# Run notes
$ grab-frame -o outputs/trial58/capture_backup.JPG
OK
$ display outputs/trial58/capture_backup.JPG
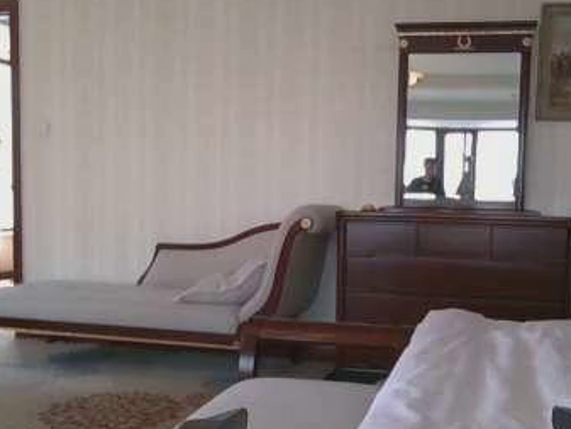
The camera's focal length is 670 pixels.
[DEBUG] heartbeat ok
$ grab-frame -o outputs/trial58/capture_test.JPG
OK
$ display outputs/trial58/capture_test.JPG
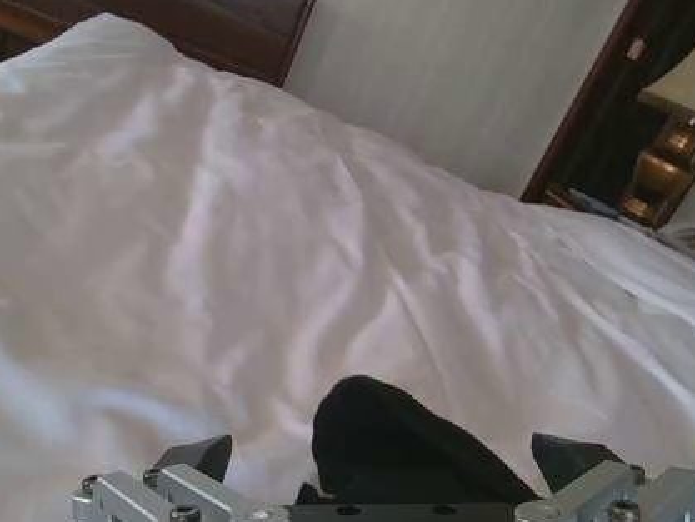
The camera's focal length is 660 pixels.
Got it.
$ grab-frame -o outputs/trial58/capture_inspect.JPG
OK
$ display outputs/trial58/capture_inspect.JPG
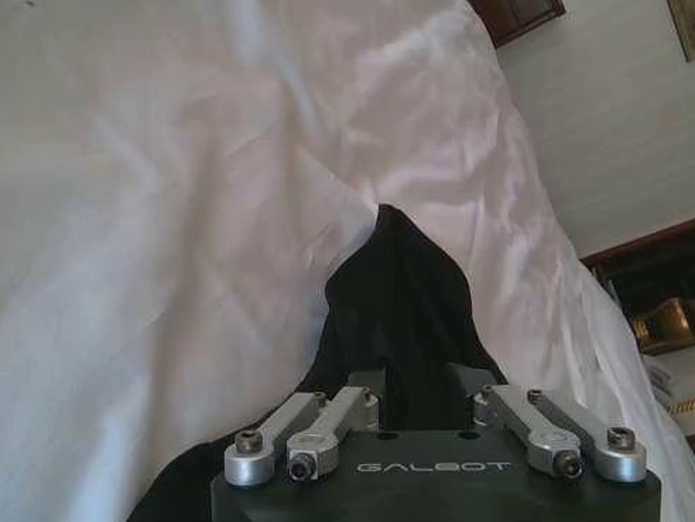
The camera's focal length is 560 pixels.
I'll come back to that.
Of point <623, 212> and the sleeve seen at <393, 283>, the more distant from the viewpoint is point <623, 212>.
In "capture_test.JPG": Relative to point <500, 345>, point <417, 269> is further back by 0.1 meters.
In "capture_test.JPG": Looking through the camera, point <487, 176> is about 3.7 meters away.
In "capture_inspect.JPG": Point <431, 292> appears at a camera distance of 0.4 meters.
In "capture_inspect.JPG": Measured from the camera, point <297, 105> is 0.4 meters away.
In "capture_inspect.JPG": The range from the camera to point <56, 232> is 0.2 meters.
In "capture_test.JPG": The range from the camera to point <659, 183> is 2.4 meters.
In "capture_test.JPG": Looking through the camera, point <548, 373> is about 0.6 meters away.
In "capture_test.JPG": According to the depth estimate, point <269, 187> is 0.7 meters from the camera.
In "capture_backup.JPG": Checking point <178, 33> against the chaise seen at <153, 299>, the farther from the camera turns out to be point <178, 33>.
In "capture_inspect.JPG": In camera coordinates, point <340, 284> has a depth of 0.3 meters.
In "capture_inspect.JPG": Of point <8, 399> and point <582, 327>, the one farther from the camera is point <582, 327>.
